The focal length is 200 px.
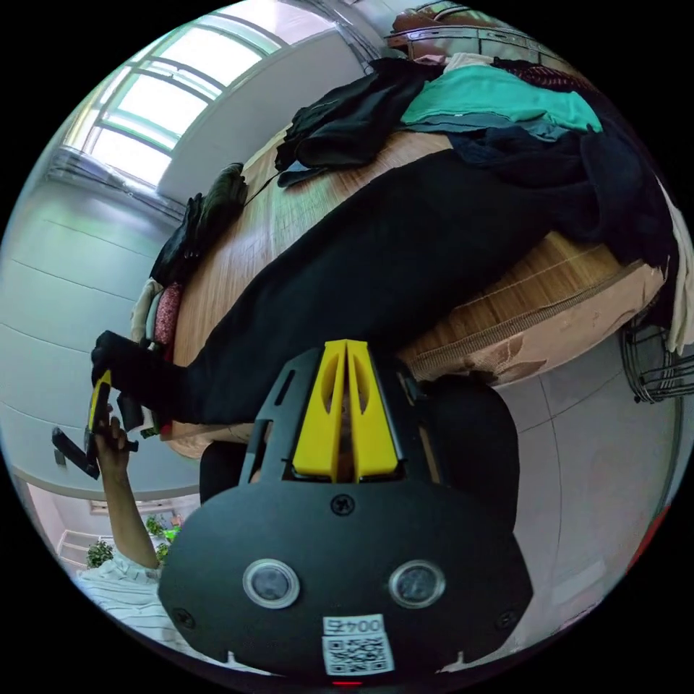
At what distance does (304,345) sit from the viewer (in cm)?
29.1

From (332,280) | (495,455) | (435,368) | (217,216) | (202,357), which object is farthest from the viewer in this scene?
(217,216)

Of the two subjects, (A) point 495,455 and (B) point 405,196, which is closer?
(A) point 495,455

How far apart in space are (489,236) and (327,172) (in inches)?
20.59

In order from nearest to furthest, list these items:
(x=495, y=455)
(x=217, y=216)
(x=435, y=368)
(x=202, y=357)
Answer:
1. (x=495, y=455)
2. (x=435, y=368)
3. (x=202, y=357)
4. (x=217, y=216)

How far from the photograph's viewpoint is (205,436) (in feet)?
1.750

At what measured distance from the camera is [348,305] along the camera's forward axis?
0.272 m

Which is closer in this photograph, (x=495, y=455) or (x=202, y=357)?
(x=495, y=455)

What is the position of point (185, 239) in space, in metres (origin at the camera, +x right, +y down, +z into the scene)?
(-0.801, -0.544, 0.704)

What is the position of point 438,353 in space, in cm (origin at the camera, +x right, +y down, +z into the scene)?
(10.9, 0.4, 22.8)

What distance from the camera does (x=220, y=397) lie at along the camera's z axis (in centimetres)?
40.9

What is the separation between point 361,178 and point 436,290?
0.390 meters

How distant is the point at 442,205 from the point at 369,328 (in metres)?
0.207

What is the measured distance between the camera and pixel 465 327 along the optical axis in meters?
0.216

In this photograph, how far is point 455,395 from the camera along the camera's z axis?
0.724 ft

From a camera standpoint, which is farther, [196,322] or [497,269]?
[196,322]

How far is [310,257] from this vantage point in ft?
1.147

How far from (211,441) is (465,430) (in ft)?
2.394

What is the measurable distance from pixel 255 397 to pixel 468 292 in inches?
13.86

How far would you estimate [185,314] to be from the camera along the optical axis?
85.0cm

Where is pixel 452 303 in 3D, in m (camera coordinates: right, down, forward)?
(0.115, -0.052, 0.200)

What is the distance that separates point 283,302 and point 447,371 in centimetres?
30.0

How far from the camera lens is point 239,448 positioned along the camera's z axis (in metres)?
0.528
